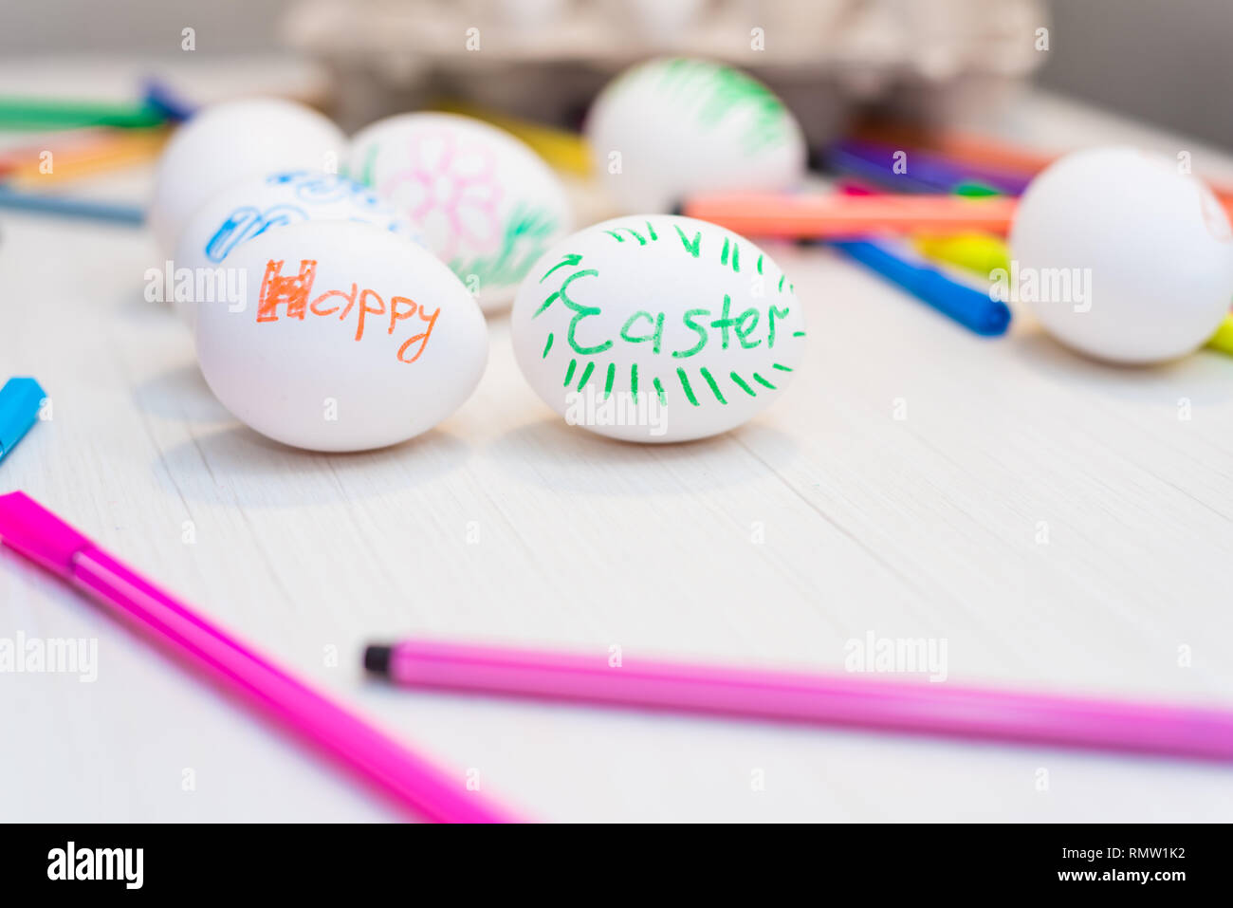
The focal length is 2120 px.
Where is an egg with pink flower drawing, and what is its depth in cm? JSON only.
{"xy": [467, 195], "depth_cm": 48.2}
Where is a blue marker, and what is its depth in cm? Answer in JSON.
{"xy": [933, 287], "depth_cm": 50.8}
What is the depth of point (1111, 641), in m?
0.360
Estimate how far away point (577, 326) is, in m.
0.410
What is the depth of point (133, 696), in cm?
35.0
